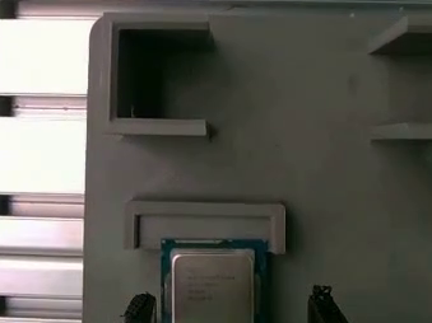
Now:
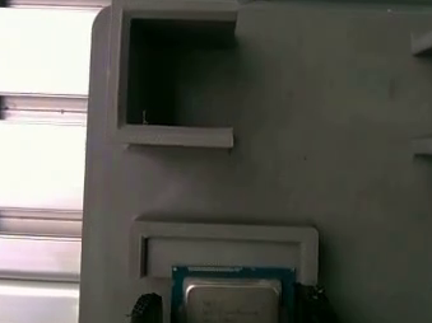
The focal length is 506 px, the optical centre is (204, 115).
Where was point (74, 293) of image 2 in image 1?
[79, 266]
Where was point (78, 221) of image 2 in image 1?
[80, 205]
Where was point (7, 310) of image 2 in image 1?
[21, 282]
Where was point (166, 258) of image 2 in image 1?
[156, 233]
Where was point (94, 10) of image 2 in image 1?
[92, 20]
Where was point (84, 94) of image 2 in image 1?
[84, 93]
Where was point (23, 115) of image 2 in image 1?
[32, 112]
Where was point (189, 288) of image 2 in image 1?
[175, 257]
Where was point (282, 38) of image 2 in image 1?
[254, 41]
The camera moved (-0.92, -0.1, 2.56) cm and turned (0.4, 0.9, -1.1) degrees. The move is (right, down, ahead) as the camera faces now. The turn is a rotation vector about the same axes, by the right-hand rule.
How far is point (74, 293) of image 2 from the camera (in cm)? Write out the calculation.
Same point in image 1: (79, 266)
Lens distortion: small
Without the rotation = (79, 266) rotated by (-0.4, -0.9, 1.1) degrees = (67, 268)
Shift in y = 268 - 293 = -25 px
Pixels from centre = 268 - 115 = 153 px
Depth = (focal length · move down - pixels from centre · move ahead) / shift = (506 · (-0.1) - 153 · 2.56) / (-25) = (-50.6 - 391.68) / (-25) = -442.28 / (-25) = 17.7 cm
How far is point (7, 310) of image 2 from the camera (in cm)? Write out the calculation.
Same point in image 1: (21, 282)
Lens distortion: small
Without the rotation = (21, 282) rotated by (-0.4, -0.9, 1.1) degrees = (8, 283)
Shift in y = 283 - 310 = -27 px
Pixels from centre = 283 - 115 = 168 px
Depth = (focal length · move down - pixels from centre · move ahead) / shift = (506 · (-0.1) - 168 · 2.56) / (-27) = (-50.6 - 430.08) / (-27) = -480.68 / (-27) = 17.8 cm
